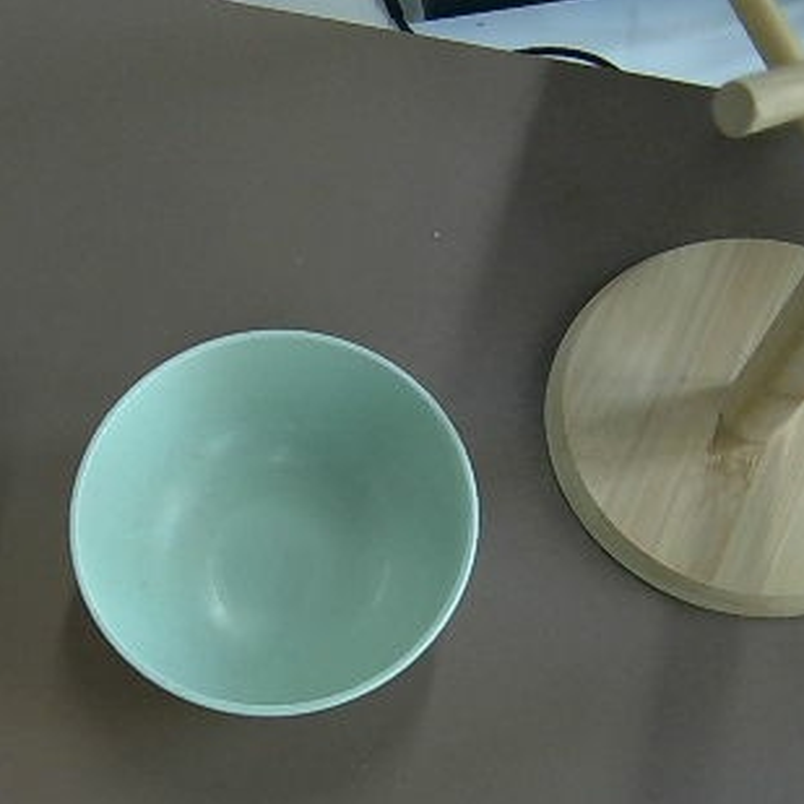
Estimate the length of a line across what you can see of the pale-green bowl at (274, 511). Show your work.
Actual size ≈ 13.3 cm
Opposite edges: (71, 522), (477, 522)
Size in pixels = 477 - 71 = 406 px
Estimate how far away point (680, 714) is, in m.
0.42
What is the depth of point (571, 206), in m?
0.49
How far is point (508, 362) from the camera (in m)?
0.47
